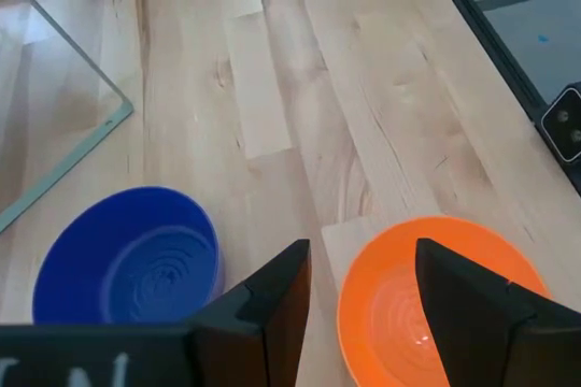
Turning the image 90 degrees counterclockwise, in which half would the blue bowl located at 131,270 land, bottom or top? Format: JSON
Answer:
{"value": "bottom"}
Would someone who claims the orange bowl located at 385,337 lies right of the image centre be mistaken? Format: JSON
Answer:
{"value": "no"}
